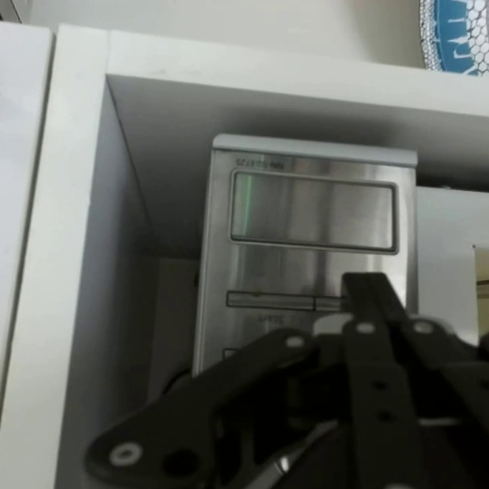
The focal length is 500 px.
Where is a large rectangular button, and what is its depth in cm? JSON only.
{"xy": [243, 300], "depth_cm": 19.3}
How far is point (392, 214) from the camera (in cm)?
20.7
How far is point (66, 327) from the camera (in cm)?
17.3
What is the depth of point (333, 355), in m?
0.124
